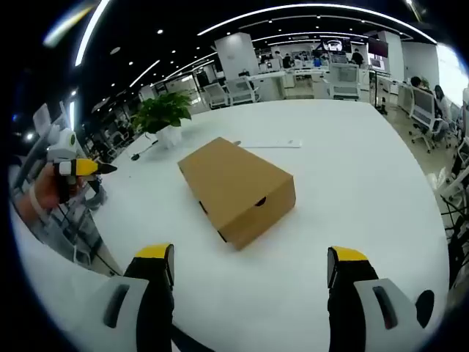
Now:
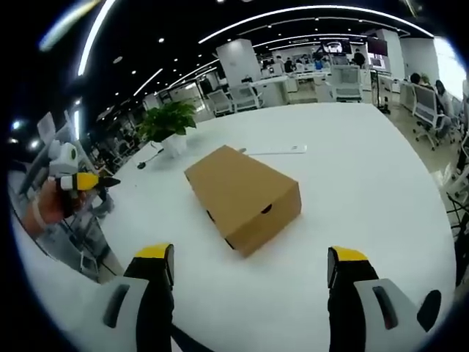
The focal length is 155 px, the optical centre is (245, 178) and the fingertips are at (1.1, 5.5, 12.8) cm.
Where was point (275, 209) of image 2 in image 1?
[269, 202]
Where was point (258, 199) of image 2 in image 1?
[252, 192]
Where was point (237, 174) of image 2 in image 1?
[231, 165]
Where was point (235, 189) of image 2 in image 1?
[229, 181]
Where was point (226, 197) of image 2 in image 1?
[219, 189]
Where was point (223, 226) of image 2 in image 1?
[216, 218]
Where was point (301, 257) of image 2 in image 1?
[296, 252]
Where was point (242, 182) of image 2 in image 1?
[236, 174]
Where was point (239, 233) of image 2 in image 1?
[232, 225]
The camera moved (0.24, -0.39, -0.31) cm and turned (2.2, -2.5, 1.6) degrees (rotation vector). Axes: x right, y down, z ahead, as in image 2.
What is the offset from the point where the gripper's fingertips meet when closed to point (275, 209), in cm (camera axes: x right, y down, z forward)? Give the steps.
In image 1: (269, 202)
Lens distortion: small
Without the rotation = (269, 202) rotated by (-2.2, 2.5, -1.6) degrees = (277, 208)
Parallax in x = 277 - 275 = 2 px, too small to triangulate
Depth by eye ≈ 25.2 cm
Right of the camera ≈ 5.1 cm
Down from the camera ≈ 5.1 cm
From the fingertips = (right, down, depth) - fingertips = (5.1, 5.1, 25.2) - (1.1, 5.5, 12.8) = (4.0, -0.4, 12.4) cm
Between the fingers? no
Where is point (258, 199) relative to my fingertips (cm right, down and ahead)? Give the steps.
In image 1: (252, 192)
Lens distortion: small
Without the rotation = (252, 192) rotated by (-2.2, 2.5, -1.6) degrees = (259, 198)
Parallax in x = 259 - 258 = 1 px, too small to triangulate
Depth by eye ≈ 25.8 cm
Right of the camera = (x - centre x) * depth / focal length = (258 - 245) * 25.8 / 155 = 2.2 cm
Down from the camera = (y - centre y) * depth / focal length = (199 - 178) * 25.8 / 155 = 3.5 cm
From the fingertips = (right, down, depth) - fingertips = (2.2, 3.5, 25.8) - (1.1, 5.5, 12.8) = (1.1, -2.0, 13.0) cm
Between the fingers? no
